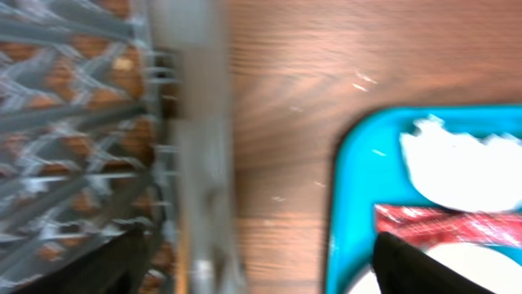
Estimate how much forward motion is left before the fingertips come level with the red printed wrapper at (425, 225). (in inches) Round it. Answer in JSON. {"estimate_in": 4}
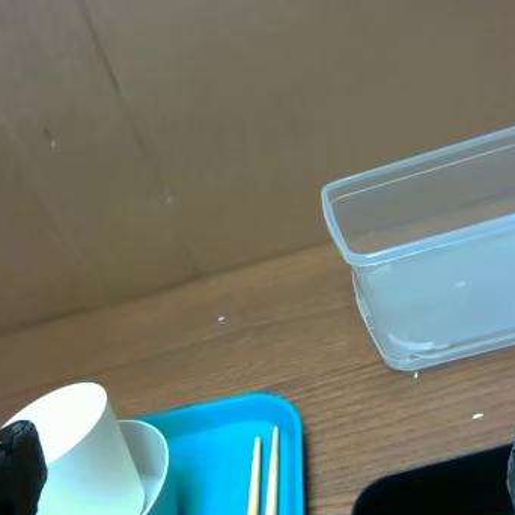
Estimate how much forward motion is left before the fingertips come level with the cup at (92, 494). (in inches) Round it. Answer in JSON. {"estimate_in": 5}
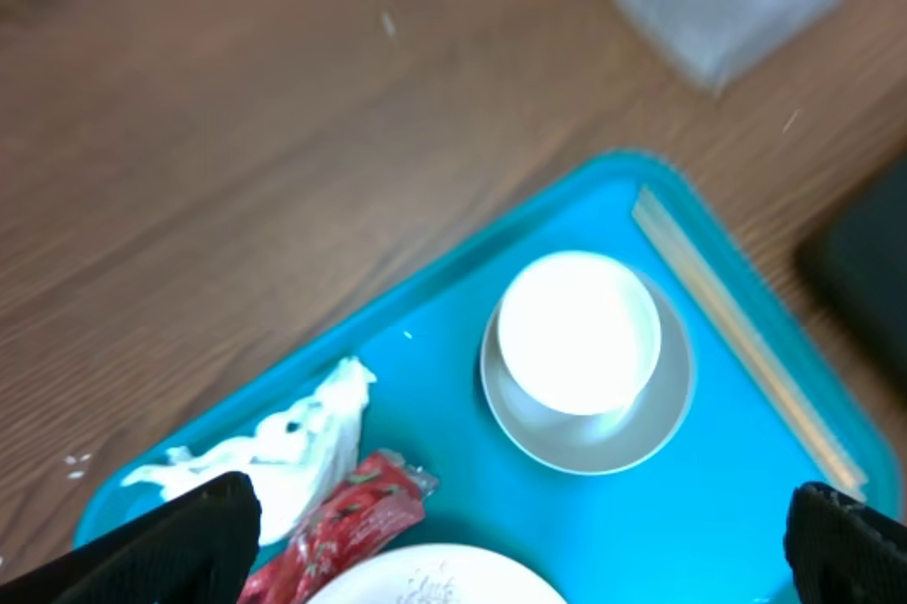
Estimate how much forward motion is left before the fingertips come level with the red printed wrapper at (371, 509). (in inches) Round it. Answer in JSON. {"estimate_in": 6}
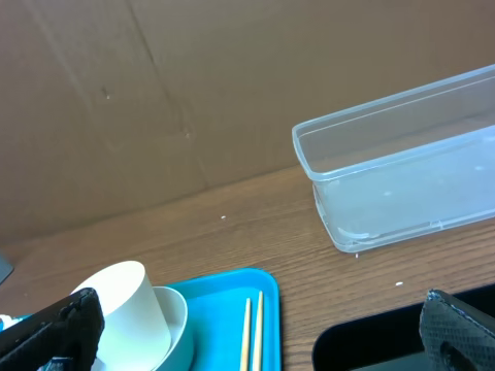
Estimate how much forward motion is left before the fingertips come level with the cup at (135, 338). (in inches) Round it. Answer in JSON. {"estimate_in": 5}
